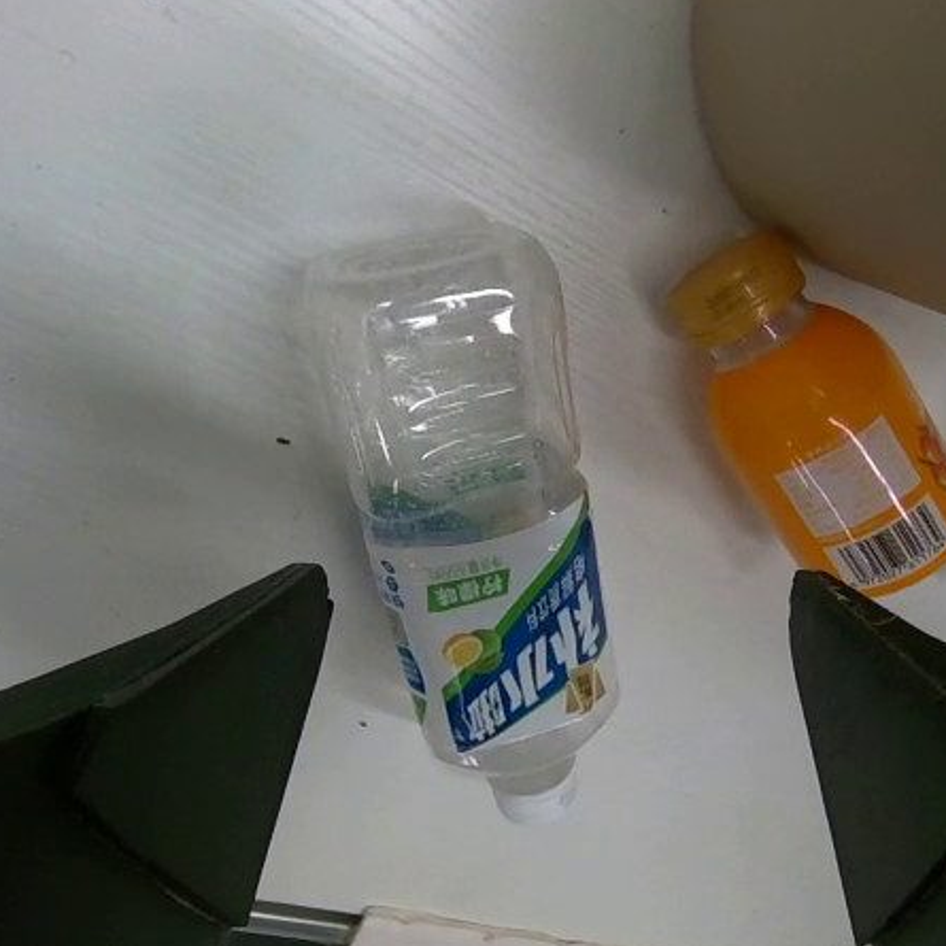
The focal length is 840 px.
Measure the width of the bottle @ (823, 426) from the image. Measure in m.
0.058 meters
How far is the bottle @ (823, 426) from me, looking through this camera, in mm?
248 millimeters
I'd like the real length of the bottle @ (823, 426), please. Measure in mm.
119 millimeters
